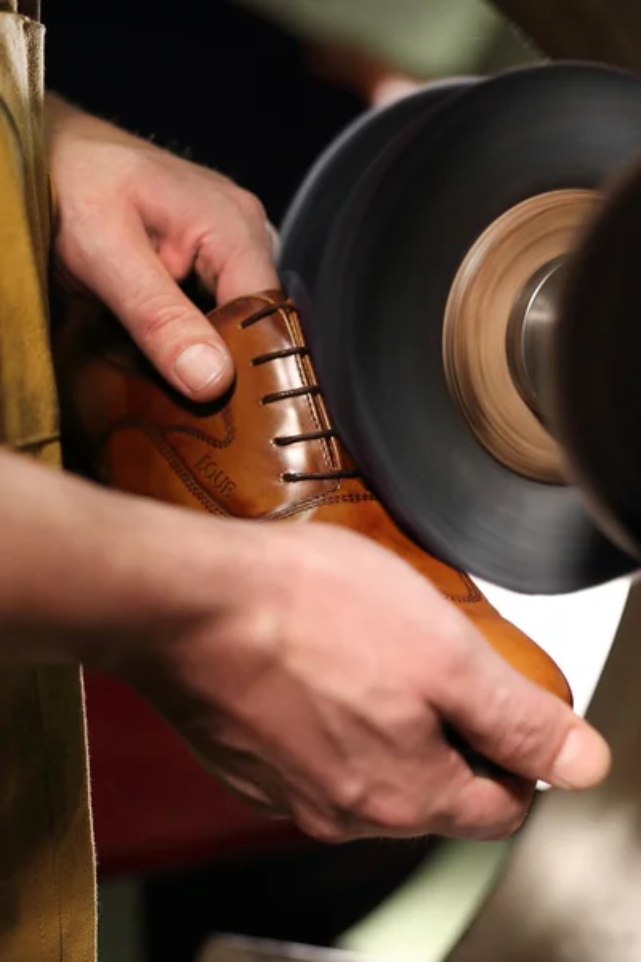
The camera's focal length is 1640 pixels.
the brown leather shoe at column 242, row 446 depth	0.653 m
